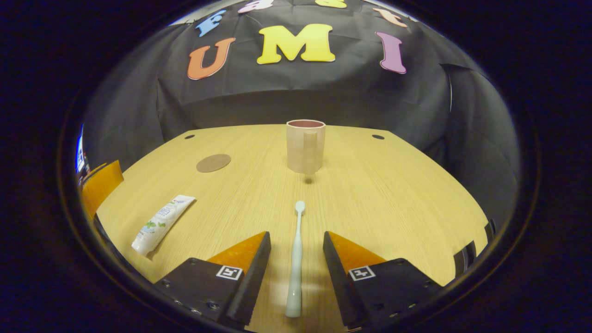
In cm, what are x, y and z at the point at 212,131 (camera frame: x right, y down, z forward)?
(-41.6, -22.0, 61.6)

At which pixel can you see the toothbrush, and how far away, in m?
(296, 259), 0.134 m

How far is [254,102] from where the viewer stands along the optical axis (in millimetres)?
598

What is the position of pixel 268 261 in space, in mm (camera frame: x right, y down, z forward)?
(-32, 116, 135)

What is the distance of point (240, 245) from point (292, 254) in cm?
6.3

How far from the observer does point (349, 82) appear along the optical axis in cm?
50.6

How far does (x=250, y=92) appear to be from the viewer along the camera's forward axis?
0.569 m

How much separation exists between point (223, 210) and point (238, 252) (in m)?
0.124

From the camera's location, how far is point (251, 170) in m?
0.303

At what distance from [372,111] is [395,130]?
6.70 inches

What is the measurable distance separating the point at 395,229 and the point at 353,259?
0.126 meters

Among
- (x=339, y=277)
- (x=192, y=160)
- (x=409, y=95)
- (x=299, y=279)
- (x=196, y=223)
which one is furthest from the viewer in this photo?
(x=409, y=95)

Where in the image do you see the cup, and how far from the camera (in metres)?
(305, 146), 0.233 metres

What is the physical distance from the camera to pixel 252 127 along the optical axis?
2.032 feet

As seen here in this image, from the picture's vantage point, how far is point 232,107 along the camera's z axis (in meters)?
0.608

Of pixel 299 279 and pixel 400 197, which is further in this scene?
pixel 400 197

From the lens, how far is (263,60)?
0.486 m

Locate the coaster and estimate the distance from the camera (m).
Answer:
(213, 163), 0.335 m

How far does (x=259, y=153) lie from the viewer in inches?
14.82

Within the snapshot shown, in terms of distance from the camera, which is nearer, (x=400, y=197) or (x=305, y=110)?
(x=400, y=197)

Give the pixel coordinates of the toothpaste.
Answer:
(161, 224)
